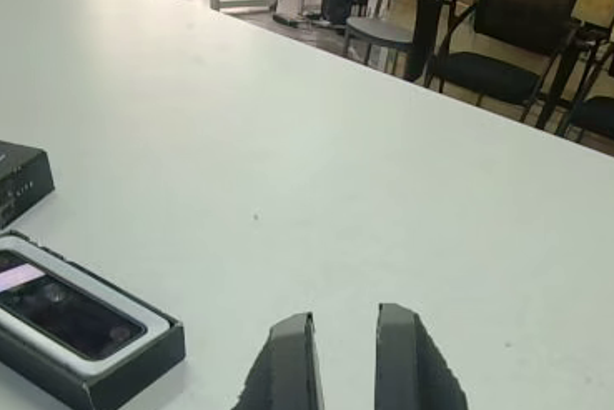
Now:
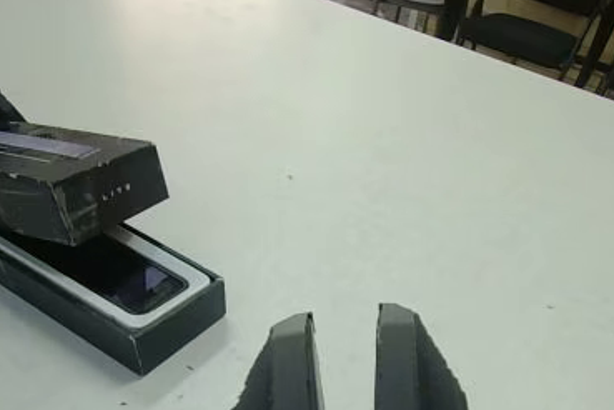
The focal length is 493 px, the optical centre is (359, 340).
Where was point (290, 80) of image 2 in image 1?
[258, 120]
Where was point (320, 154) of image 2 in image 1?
[286, 193]
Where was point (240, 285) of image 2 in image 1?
[201, 330]
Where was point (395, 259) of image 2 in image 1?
[358, 298]
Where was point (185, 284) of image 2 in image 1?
[143, 329]
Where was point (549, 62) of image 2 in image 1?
[514, 99]
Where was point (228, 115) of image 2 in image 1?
[195, 155]
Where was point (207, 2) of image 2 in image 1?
[177, 41]
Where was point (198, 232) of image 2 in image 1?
[161, 273]
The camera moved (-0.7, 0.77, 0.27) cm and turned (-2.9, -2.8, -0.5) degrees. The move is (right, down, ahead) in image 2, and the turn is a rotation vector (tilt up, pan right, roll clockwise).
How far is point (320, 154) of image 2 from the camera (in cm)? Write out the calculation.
Match in image 1: (286, 193)
Lens distortion: small
Without the rotation = (286, 193) rotated by (2.9, 2.8, 0.5) degrees = (311, 166)
Disparity in y = 166 - 154 = 12 px
Pixels from centre = 166 - 340 = -174 px
Depth = (focal length * move down - pixels from centre * move ahead) / disparity = (493 * 0.77 - (-174) * 0.27) / 12 = (379.61 - (-46.98)) / 12 = 426.59 / 12 = 35.5 cm
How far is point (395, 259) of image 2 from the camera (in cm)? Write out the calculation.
Match in image 1: (358, 298)
Lens distortion: small
Without the rotation = (358, 298) rotated by (2.9, 2.8, 0.5) degrees = (383, 273)
Disparity in y = 273 - 259 = 14 px
Pixels from centre = 273 - 340 = -67 px
Depth = (focal length * move down - pixels from centre * move ahead) / disparity = (493 * 0.77 - (-67) * 0.27) / 14 = (379.61 - (-18.09)) / 14 = 397.7 / 14 = 28.4 cm
